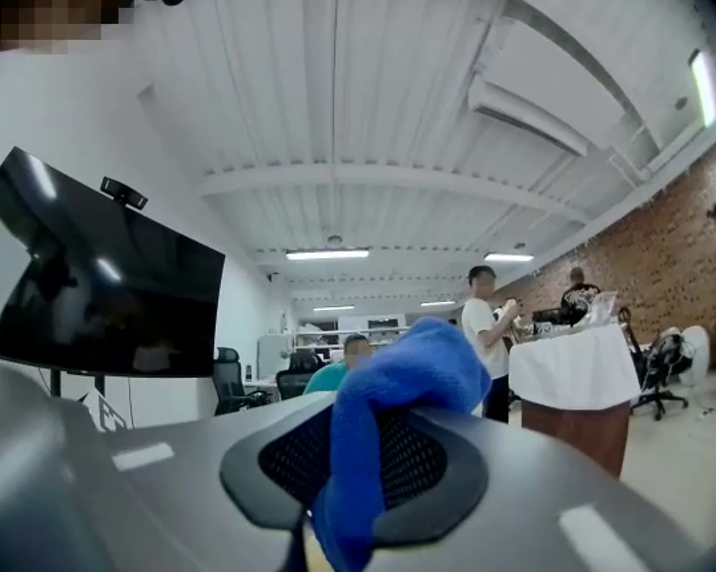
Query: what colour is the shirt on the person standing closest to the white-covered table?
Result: white
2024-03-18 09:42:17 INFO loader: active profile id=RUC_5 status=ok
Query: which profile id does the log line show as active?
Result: the active profile id is RUC_5.
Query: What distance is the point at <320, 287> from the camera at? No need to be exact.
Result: 4.5m.
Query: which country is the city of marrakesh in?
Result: morocco
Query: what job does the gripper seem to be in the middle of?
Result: it seems to be handling a soft piece of fabric over a grey surface.
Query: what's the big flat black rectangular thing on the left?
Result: it's a large screen, like a tv or monitor, on a stand.
